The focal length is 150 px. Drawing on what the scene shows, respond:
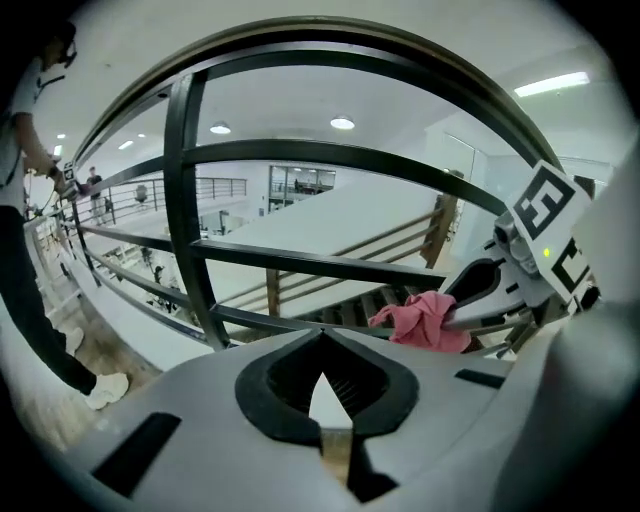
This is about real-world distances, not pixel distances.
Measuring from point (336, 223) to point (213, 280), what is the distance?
224.2 centimetres

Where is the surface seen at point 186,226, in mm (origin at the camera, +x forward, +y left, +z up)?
(245, 276, 60)

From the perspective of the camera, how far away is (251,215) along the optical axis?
8.086 meters

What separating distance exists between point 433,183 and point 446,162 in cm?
351.3

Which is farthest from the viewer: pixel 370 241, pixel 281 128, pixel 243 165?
pixel 243 165

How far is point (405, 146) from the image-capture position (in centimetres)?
290.2

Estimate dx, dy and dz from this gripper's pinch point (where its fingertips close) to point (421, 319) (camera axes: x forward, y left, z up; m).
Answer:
(0.036, -0.104, -0.018)

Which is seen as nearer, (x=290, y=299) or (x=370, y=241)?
(x=370, y=241)

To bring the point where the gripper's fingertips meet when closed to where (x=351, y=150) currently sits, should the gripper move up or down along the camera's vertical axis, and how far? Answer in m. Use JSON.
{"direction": "up", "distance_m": 0.206}

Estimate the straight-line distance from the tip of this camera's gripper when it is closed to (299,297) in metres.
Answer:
2.209

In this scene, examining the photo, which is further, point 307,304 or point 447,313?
point 307,304

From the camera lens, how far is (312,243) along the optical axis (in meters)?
1.910

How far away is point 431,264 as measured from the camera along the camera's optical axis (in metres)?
1.807

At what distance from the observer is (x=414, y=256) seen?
1.841 meters

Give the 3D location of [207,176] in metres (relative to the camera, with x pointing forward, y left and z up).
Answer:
(4.727, 4.523, 3.136)

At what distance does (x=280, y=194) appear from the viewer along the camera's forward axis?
7922mm

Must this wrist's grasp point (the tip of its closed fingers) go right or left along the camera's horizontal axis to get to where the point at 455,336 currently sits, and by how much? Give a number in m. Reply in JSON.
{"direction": "right", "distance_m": 0.148}

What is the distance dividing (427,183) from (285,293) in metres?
2.261

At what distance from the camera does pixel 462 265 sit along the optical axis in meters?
0.159

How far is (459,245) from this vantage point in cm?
289.1

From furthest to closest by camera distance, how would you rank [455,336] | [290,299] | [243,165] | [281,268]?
[243,165] → [290,299] → [281,268] → [455,336]

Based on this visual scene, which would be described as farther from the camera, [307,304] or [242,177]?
[242,177]

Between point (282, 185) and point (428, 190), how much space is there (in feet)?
25.251

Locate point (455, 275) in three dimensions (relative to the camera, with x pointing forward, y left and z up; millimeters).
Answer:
(162, -176, -26)

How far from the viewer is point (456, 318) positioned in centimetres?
13.2

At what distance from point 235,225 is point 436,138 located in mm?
9649

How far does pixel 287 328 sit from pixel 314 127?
23.111ft
